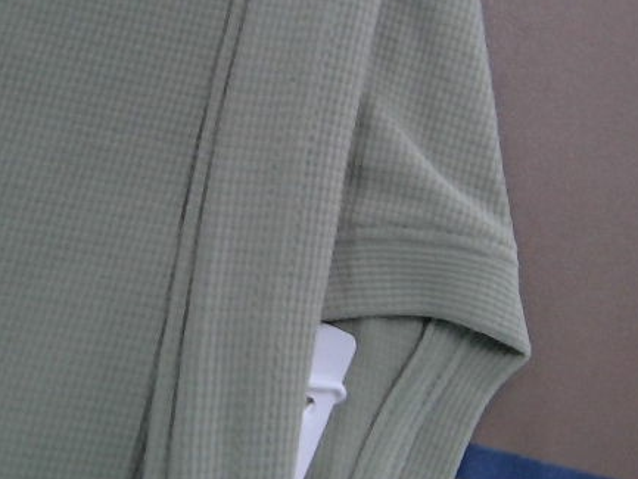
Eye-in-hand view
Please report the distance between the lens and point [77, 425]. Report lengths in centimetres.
15.3 centimeters
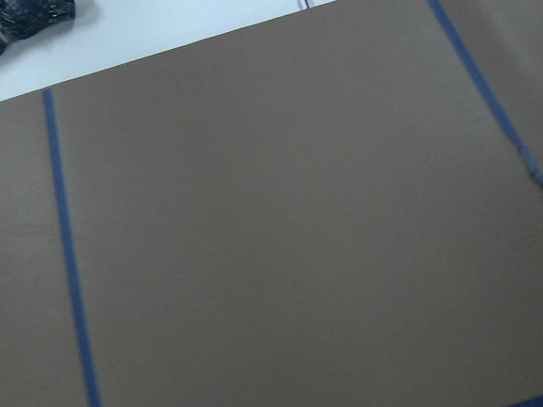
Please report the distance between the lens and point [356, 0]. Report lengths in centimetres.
42.3 centimeters
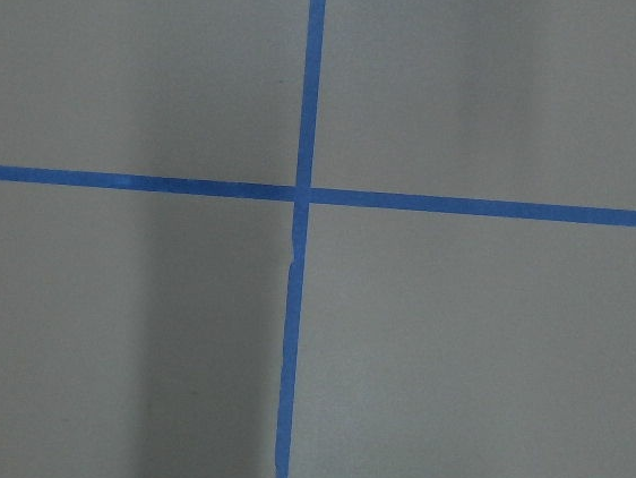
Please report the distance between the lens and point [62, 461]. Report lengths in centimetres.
36.6 centimeters
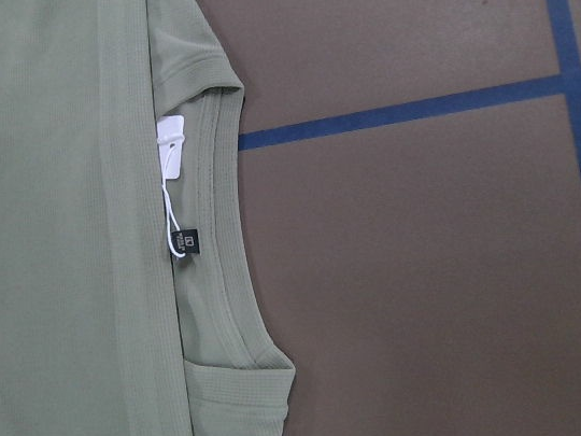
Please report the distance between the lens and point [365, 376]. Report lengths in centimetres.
25.7 centimeters
